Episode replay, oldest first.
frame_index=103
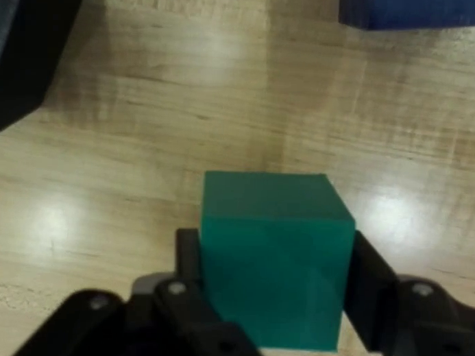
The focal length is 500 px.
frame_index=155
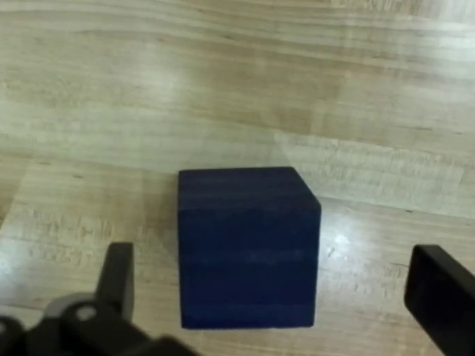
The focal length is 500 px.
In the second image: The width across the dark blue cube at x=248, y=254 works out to 2.0 inches.
